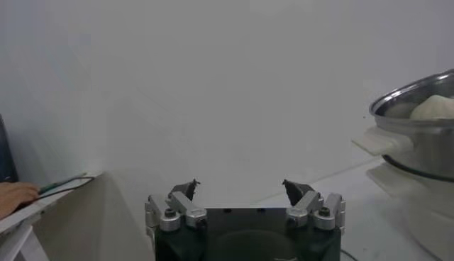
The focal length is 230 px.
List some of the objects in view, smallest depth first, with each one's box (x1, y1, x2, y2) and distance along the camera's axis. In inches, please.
- metal steamer pot: [353, 70, 454, 182]; 10.9 in
- white steamed bun: [410, 95, 454, 120]; 14.4 in
- black computer monitor: [0, 114, 18, 182]; 25.4 in

